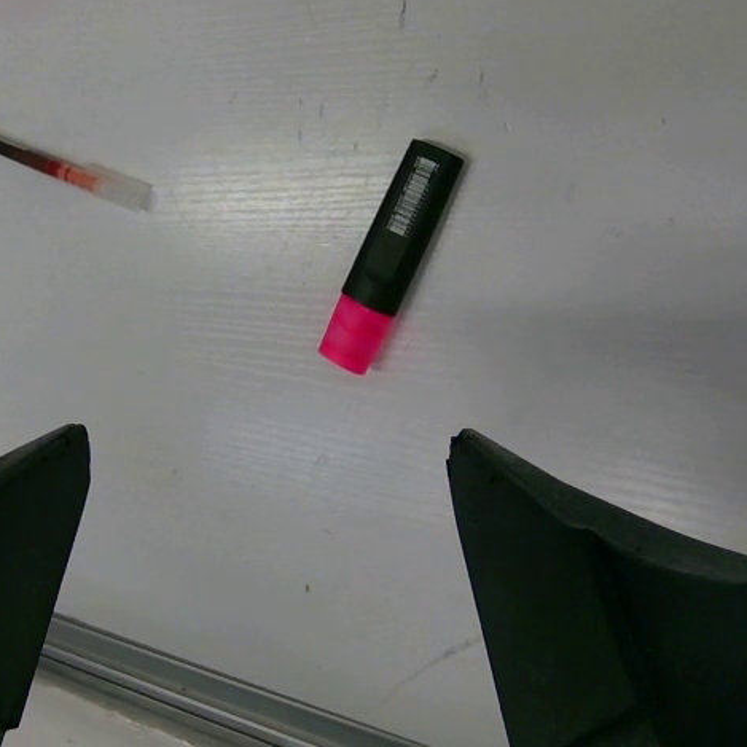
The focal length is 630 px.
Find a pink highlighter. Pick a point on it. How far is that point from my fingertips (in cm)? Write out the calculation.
Where the fingertips would meet: pixel (266, 440), depth ≈ 14.9 cm
Pink highlighter: pixel (375, 292), depth ≈ 27.8 cm
Ahead = object depth - fingertip depth = 27.8 - 14.9 = 12.9 cm
Right of the fingertips ≈ 4.3 cm
Down from the fingertips ≈ -4.9 cm
Straight-line distance = √(ahead² + right² + down²) = √(12.9² + 4.3² + (-4.9)²) = 14.5 cm
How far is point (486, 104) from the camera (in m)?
0.25
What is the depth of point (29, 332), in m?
0.40
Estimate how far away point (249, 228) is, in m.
0.31
